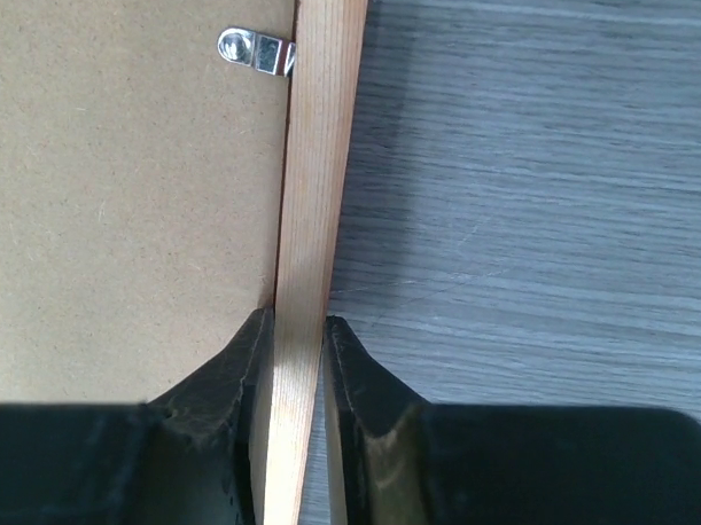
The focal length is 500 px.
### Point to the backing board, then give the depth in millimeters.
column 49, row 187, 141 millimeters

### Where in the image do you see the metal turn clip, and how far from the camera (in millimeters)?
column 256, row 49, 122 millimeters

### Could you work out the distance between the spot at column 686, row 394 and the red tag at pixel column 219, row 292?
This photo doesn't show any red tag.

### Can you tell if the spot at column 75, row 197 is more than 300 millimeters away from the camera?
no

